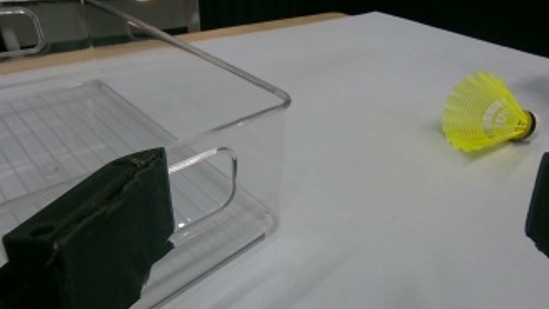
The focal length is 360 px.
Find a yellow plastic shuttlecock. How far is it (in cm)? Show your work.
Pixel: (486, 119)
Opposite edges: (442, 119), (517, 101)
Size in the image = sqrt((517 - 442)^2 + (119 - 101)^2) = 77 px
Physical size: about 5.9 cm
Distance = focal length * physical size / size in the image = 360 * 5.9 / 77 = 27.6 cm
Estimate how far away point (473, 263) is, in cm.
19.8
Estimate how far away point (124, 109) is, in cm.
29.2
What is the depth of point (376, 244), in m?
0.202
